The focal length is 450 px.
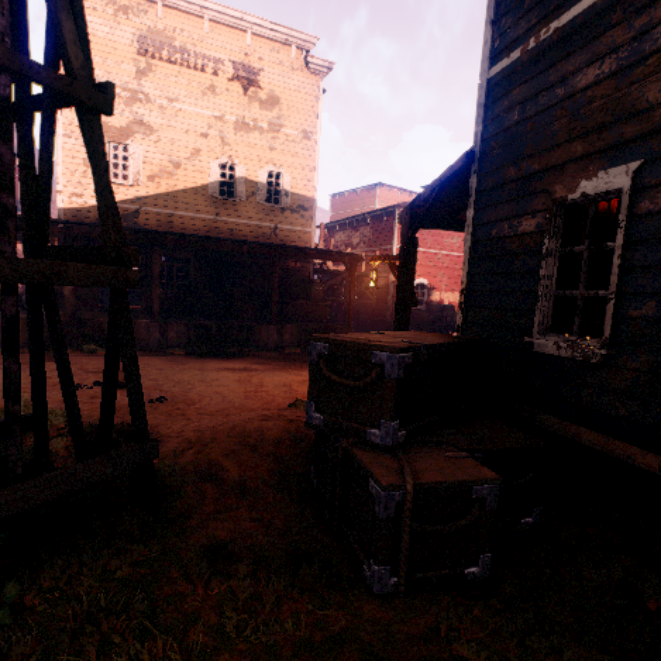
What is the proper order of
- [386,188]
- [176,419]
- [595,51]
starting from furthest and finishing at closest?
[386,188] → [176,419] → [595,51]

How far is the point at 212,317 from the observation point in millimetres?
17414

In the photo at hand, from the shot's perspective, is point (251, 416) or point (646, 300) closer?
point (646, 300)

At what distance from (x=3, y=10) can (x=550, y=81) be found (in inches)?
198

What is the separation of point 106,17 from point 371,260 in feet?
47.4

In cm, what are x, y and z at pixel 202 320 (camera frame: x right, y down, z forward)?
(-447, -31, 1576)

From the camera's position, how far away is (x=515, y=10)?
5.55m

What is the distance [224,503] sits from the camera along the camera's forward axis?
177 inches

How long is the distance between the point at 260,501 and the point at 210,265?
51.0 ft

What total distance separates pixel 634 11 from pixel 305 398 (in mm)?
7328

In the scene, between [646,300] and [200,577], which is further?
[646,300]

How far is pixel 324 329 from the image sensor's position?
17526mm

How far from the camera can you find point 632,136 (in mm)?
3920

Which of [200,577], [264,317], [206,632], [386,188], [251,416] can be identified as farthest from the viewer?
[386,188]

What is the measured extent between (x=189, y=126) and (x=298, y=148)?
4.58 metres

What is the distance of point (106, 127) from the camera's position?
16.9m

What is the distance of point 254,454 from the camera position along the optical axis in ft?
17.7

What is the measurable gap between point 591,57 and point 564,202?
1.31 meters

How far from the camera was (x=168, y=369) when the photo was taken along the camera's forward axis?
1143cm

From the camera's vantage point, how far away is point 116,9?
16.8 metres

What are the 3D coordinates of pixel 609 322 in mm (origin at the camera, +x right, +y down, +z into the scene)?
(2449, -67, 3965)

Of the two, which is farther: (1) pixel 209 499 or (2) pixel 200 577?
(1) pixel 209 499

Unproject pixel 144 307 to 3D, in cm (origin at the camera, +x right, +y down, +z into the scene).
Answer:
(-735, -85, 1789)
